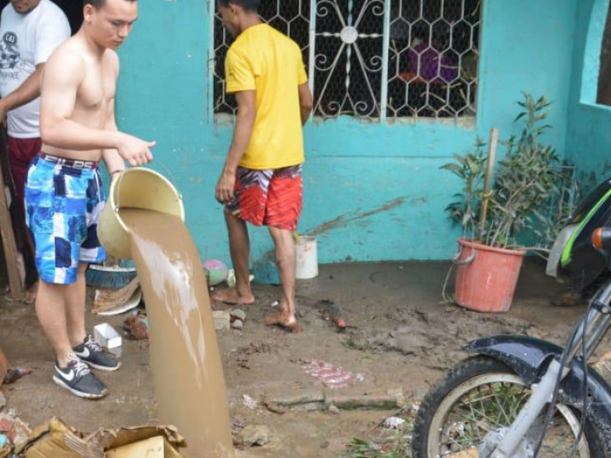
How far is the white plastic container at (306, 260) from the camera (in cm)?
589.5
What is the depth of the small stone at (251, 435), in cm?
390.8
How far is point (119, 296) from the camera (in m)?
5.461
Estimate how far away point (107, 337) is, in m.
4.816
